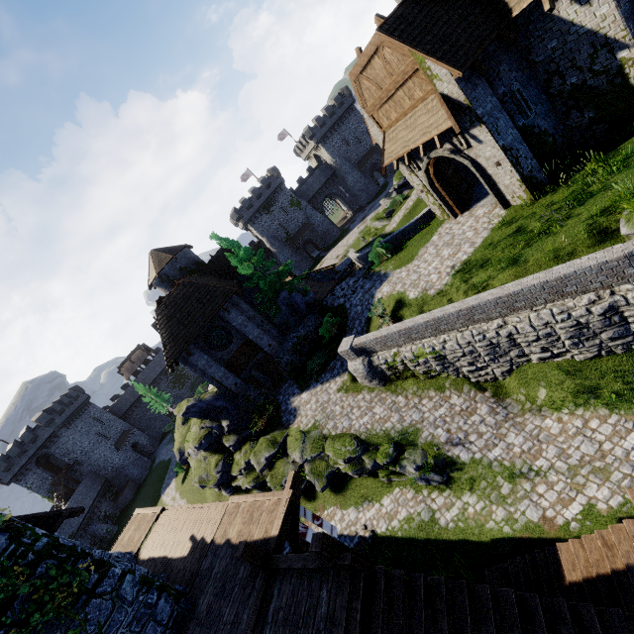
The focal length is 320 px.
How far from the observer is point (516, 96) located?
12281 mm

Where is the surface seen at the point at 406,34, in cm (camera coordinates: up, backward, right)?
(1049, -1176, 333)

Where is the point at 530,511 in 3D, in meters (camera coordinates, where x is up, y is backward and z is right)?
(-6.24, -10.16, 6.84)

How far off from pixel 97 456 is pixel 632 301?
60.3m

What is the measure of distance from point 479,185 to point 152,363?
198 feet

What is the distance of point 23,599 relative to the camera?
7977 mm

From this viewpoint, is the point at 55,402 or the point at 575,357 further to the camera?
the point at 55,402

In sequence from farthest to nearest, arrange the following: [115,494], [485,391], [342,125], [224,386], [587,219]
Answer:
[342,125] > [115,494] > [224,386] > [485,391] > [587,219]

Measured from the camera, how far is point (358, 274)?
2369cm

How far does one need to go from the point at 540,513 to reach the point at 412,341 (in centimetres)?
752

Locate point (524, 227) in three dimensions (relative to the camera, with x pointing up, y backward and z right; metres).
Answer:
(3.59, -12.70, 8.32)

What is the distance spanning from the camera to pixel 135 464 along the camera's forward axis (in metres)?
49.8

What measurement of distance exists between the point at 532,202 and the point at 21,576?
20450 millimetres

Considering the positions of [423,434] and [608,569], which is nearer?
[608,569]

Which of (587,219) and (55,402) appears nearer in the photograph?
(587,219)

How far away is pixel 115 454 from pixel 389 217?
5229cm

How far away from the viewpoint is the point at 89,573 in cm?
891

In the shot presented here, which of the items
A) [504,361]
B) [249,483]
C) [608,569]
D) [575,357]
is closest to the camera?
[608,569]

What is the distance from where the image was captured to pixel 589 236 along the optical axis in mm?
10203

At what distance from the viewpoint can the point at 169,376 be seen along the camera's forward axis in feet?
202

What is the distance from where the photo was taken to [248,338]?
23281 mm

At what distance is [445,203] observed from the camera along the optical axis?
17.4m

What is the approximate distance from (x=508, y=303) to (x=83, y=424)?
196 feet
